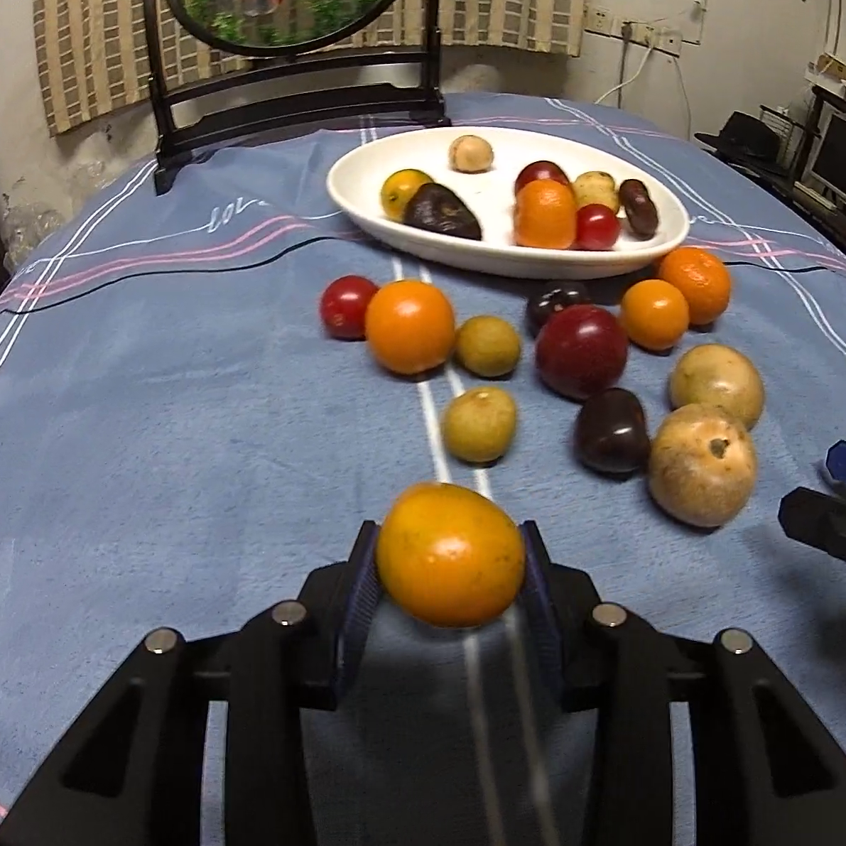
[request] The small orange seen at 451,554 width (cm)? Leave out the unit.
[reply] 3.6
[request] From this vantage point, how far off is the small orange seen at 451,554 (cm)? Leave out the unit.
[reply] 9.3
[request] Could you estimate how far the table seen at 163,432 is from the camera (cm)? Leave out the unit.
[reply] 16.1
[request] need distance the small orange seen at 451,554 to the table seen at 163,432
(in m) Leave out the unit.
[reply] 0.143
